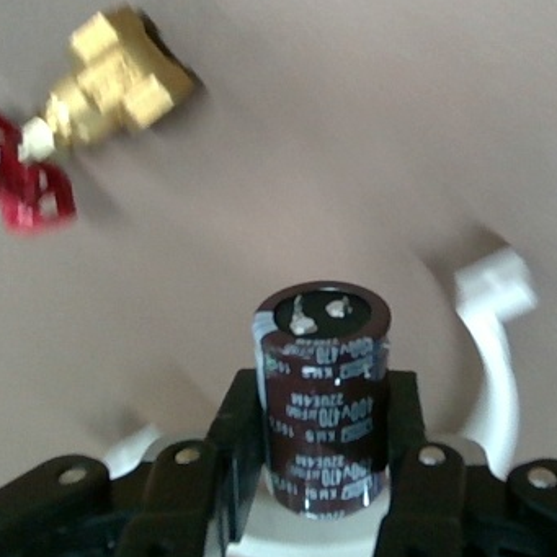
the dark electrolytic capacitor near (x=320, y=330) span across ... 2.8 centimeters.
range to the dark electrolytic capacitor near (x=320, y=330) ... 13.7 centimeters.
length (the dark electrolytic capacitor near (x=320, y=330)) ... 5.4 centimeters.
